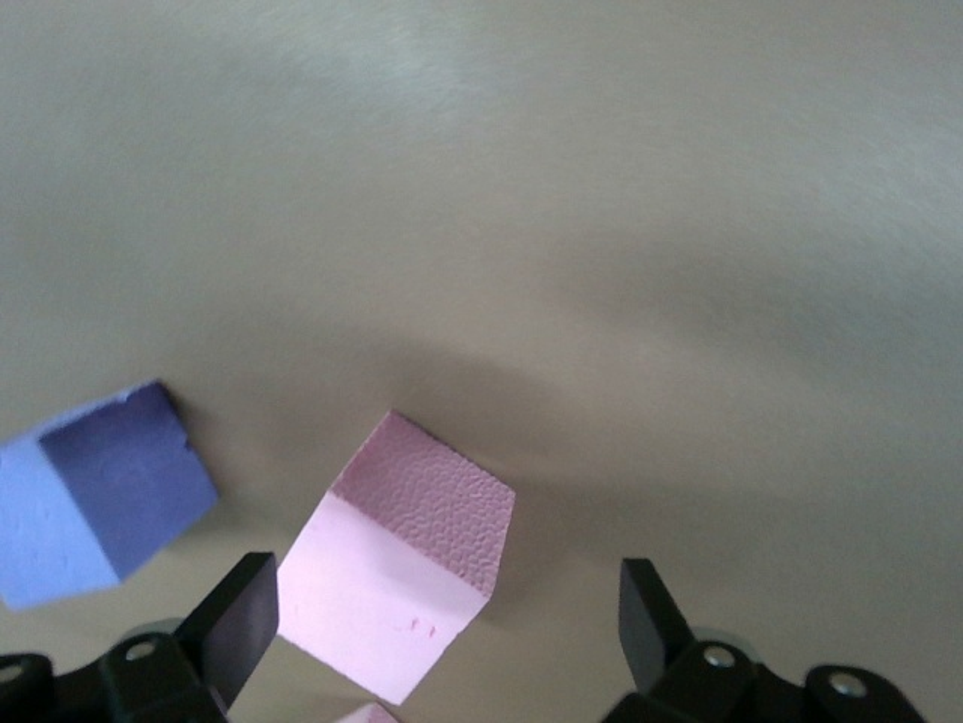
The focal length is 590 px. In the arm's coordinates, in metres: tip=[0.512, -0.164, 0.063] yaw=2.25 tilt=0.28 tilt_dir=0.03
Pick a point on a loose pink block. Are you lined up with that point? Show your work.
Loose pink block: pixel (399, 580)
Going straight down, the gripper lands at: (469, 532)
Offset right in the image ≈ -0.020 m
Offset up in the image ≈ -0.010 m
Image right, in the arm's axes = (cos(yaw), sin(yaw)) = (cos(2.25), sin(2.25)) = (-0.628, 0.778)
Image up, in the arm's axes = (-sin(yaw), cos(yaw)) = (-0.778, -0.628)
Move = offset right · image right + offset up · image up = -0.020 · (-0.628, 0.778) + (-0.010) · (-0.778, -0.628) = (0.020, -0.009) m
Target = tip + move = (0.512, -0.164) + (0.020, -0.009) = (0.532, -0.173) m
Distance to move = √(0.020² + (-0.009)²) = 0.022 m
Lined up (within 0.02 m)? 0.022 ≥ 0.02, so no
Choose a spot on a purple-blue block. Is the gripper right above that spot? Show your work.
Purple-blue block: pixel (100, 488)
Going straight down, the gripper lands at: (469, 532)
Offset right in the image ≈ -0.136 m
Offset up in the image ≈ 0.005 m
Image right, in the arm's axes = (cos(yaw), sin(yaw)) = (cos(2.25), sin(2.25)) = (-0.628, 0.778)
Image up, in the arm's axes = (-sin(yaw), cos(yaw)) = (-0.778, -0.628)
Move = offset right · image right + offset up · image up = -0.136 · (-0.628, 0.778) + 0.005 · (-0.778, -0.628) = (0.082, -0.109) m
Target = tip + move = (0.512, -0.164) + (0.082, -0.109) = (0.594, -0.273) m
Distance to move = √(0.082² + (-0.109)²) = 0.136 m
Lined up (within 0.02 m)? 0.136 ≥ 0.02, so no
